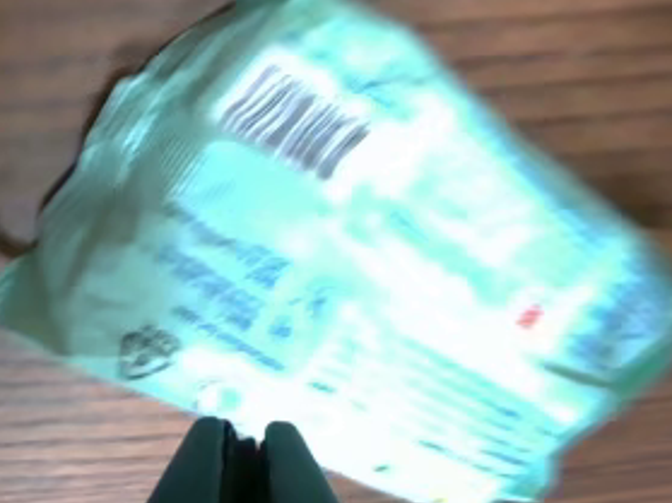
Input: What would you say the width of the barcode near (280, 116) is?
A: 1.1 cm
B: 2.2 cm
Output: A
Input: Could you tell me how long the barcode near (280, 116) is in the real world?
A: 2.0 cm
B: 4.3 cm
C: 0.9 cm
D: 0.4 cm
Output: A
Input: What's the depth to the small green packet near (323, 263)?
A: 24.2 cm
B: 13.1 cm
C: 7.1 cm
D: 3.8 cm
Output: B
